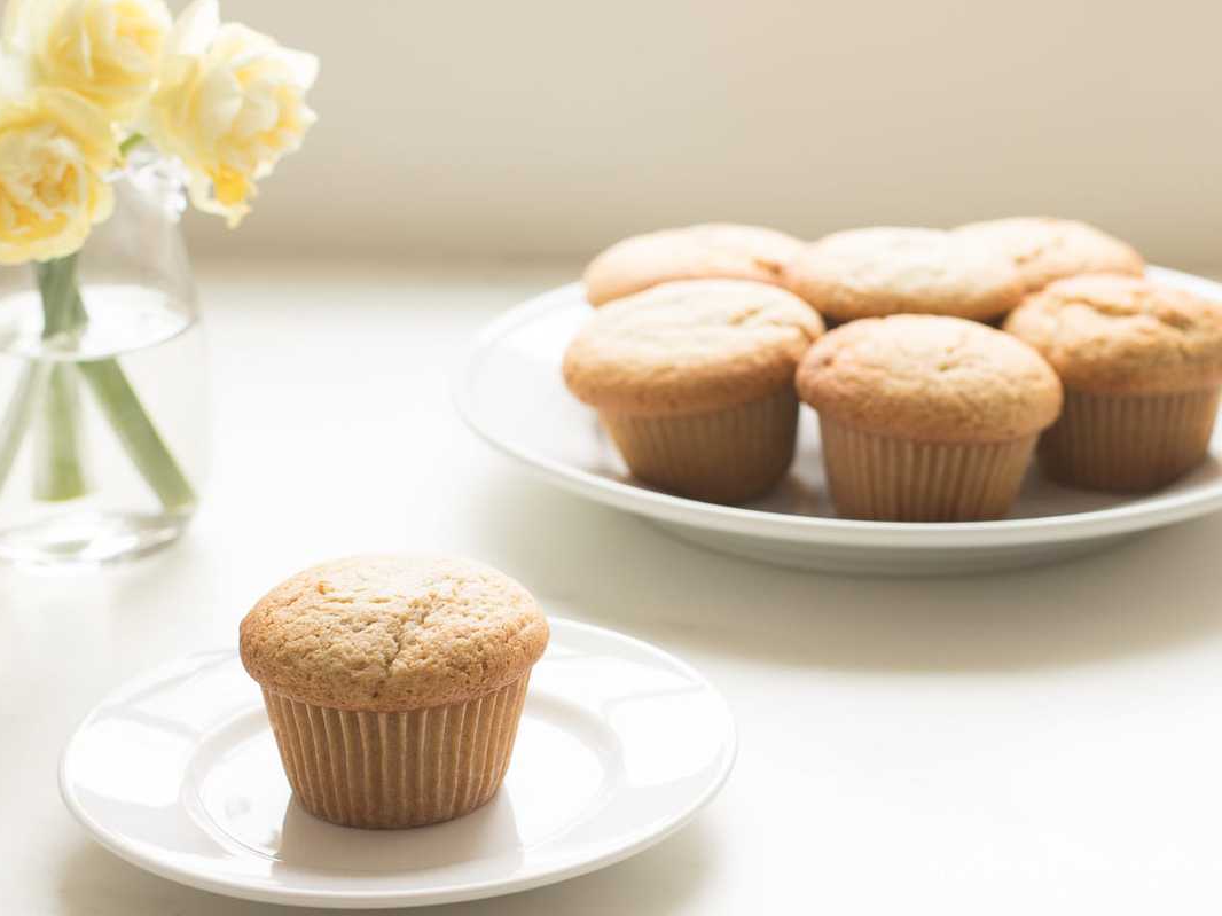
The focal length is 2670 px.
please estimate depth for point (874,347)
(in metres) 0.788
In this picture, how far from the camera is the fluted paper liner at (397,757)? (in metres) 0.625
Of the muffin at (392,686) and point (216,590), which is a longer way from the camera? point (216,590)
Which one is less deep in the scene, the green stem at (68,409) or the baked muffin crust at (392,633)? baked muffin crust
